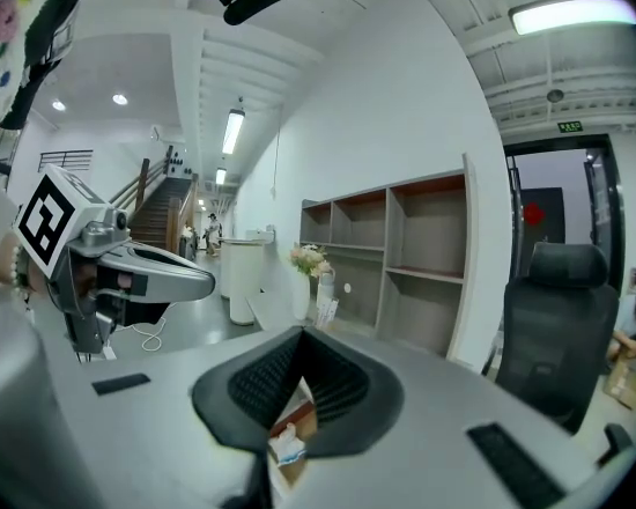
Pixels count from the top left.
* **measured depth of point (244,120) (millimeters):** 2107
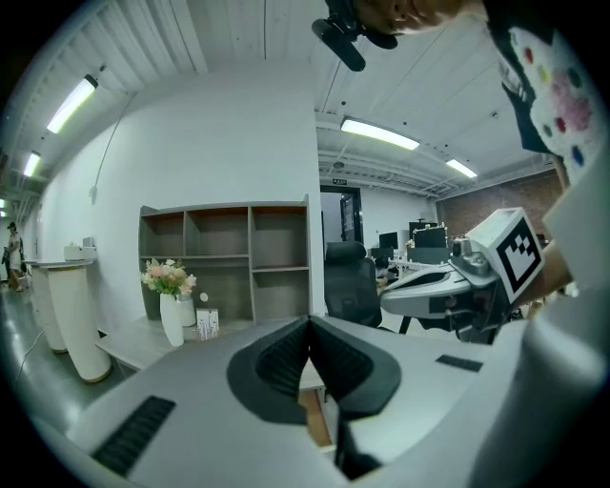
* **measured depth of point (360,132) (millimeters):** 1371
